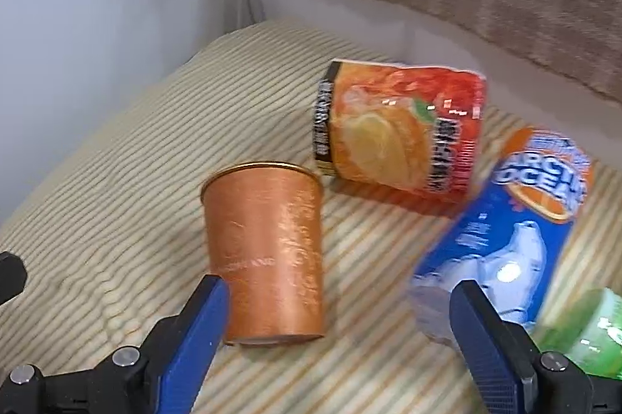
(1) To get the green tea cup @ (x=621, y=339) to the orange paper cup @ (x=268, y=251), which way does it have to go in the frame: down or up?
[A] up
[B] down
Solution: [A]
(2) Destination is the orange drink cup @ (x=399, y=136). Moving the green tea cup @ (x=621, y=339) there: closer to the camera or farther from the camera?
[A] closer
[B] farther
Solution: [B]
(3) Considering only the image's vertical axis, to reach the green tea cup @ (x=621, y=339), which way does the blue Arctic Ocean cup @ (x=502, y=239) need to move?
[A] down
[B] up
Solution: [A]
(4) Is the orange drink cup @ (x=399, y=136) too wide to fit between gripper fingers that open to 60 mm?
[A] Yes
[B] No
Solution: [A]
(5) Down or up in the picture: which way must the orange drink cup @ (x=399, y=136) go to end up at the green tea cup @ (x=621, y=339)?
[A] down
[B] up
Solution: [A]
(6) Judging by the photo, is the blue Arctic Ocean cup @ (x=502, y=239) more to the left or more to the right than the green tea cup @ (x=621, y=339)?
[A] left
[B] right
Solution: [A]
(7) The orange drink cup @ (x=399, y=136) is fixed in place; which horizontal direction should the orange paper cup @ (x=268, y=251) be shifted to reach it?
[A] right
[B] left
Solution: [A]
